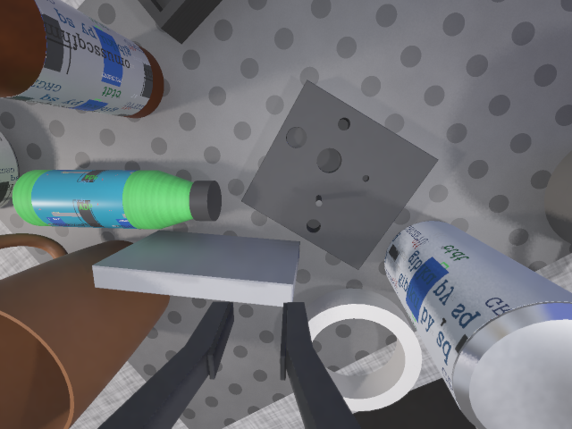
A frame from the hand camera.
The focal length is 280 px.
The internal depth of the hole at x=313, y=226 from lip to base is 0.012 metres.
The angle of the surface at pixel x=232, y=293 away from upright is 90 deg.
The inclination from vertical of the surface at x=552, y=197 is 6 deg.
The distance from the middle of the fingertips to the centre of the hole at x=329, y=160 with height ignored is 0.076 metres.
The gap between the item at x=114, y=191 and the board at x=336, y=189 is 0.018 metres.
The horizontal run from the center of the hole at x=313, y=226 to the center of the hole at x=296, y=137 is 0.066 metres.
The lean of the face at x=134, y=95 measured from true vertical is 0 deg.
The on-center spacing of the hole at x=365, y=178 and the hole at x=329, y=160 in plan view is 0.029 metres.
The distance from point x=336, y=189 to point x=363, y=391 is 0.176 metres.
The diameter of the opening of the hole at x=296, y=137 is 0.015 metres.
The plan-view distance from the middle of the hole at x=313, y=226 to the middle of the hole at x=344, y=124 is 0.075 metres.
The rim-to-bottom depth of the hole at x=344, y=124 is 0.013 metres.
